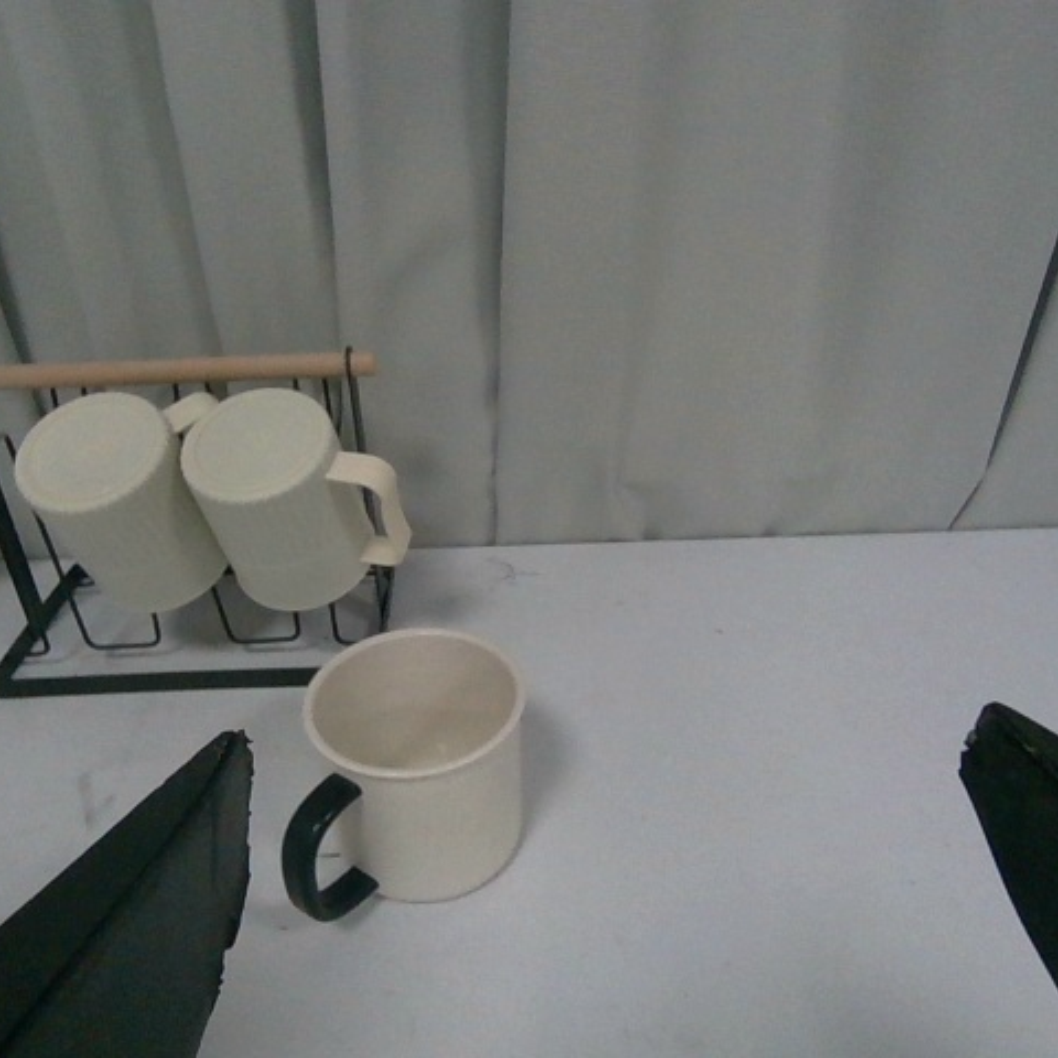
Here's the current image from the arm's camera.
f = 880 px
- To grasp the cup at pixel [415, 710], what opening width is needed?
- I'd put it at 0.082 m.
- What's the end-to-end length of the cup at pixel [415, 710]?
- I'd say 0.118 m.
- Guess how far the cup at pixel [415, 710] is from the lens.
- I'd estimate 0.436 m.
